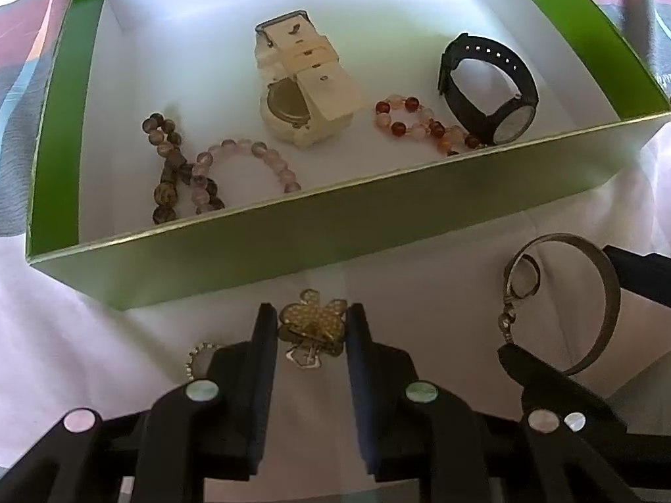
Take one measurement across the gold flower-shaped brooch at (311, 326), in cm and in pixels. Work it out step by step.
Real size: about 2.6 cm
Endpoints: (307, 369), (315, 289)
Size in pixels = sqrt((315 - 307)^2 + (369 - 289)^2) = 80 px
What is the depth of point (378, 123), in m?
0.209
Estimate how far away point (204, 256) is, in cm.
13.5
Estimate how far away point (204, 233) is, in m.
0.119
